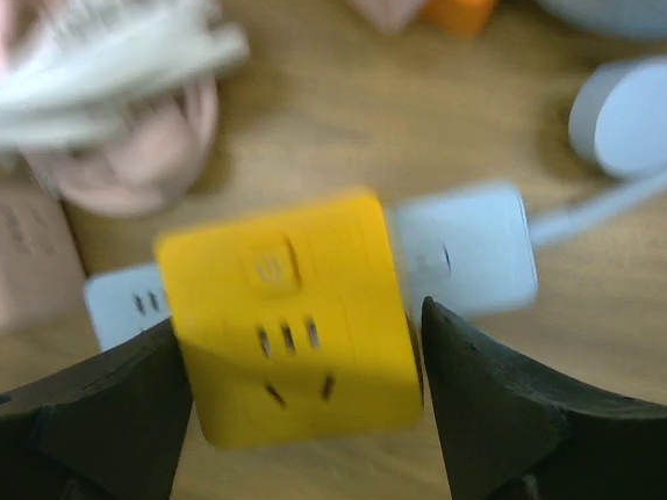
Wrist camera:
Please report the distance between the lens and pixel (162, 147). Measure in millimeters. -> Approximately 186 millimeters.
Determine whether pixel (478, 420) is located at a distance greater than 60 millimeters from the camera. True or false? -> true
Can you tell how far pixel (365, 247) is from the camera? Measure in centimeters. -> Roughly 10.6 centimeters.
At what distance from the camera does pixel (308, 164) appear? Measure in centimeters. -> Somewhere near 19.5 centimeters.
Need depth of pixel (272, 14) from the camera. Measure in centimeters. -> The camera is 19.4 centimeters from pixel (272, 14).
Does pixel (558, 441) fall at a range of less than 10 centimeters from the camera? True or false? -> true
